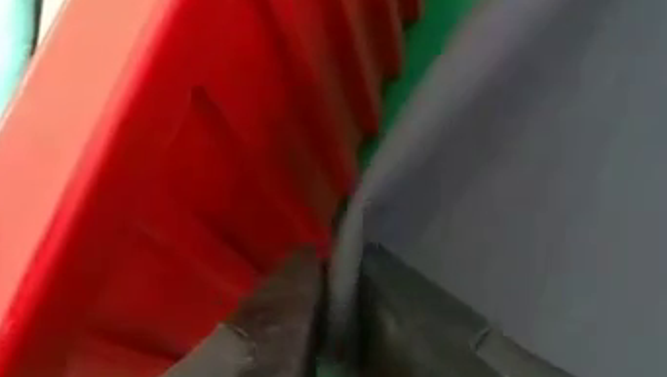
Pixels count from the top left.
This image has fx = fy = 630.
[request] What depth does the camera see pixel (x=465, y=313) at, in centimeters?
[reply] Close to 8.1 cm.
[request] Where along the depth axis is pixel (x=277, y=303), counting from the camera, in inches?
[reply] I'd say 3.2 in.
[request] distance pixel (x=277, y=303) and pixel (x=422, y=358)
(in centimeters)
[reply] Best guess: 2.0 cm.
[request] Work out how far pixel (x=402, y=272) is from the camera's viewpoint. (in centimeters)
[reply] It's about 9.4 cm away.
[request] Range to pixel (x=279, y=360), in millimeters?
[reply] About 66 mm from the camera.
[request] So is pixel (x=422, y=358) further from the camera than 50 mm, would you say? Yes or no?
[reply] yes
